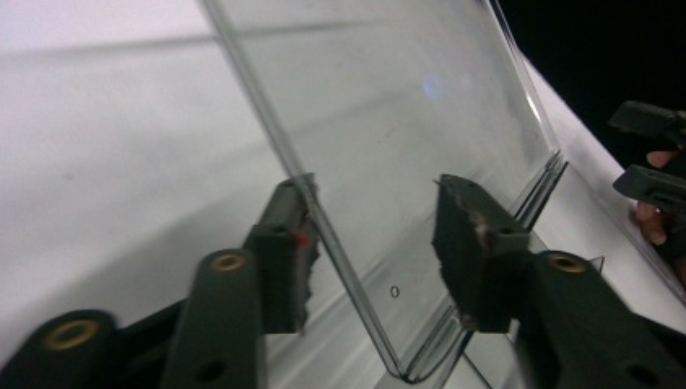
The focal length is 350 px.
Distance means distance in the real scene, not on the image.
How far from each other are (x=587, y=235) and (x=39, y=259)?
33.1 centimetres

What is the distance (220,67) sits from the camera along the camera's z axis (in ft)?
0.543

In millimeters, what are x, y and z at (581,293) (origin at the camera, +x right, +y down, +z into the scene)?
(42, 17, 62)

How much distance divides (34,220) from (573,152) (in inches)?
16.04

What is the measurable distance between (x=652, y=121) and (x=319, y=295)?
13.15 inches

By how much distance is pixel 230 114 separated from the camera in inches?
6.09

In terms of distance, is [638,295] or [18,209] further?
[638,295]

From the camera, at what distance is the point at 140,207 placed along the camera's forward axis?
11.6 centimetres

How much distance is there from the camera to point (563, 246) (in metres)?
0.247

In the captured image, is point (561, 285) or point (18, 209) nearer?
point (561, 285)

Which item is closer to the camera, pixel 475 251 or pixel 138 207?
pixel 475 251

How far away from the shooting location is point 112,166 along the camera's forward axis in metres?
0.118

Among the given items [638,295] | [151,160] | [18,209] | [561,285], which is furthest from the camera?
[638,295]

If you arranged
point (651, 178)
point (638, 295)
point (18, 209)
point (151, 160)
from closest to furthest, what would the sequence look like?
point (18, 209), point (151, 160), point (651, 178), point (638, 295)

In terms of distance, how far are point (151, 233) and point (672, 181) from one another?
31.5cm

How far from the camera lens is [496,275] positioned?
7.3 centimetres

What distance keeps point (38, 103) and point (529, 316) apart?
155mm

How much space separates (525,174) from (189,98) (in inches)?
9.48

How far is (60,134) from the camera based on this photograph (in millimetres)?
115

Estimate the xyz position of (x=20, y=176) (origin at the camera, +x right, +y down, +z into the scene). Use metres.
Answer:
(-0.096, -0.005, 0.104)

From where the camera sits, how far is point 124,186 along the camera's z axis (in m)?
0.117

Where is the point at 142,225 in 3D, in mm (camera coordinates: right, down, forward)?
(-65, 10, 114)

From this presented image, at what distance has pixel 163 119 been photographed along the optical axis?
5.38 inches
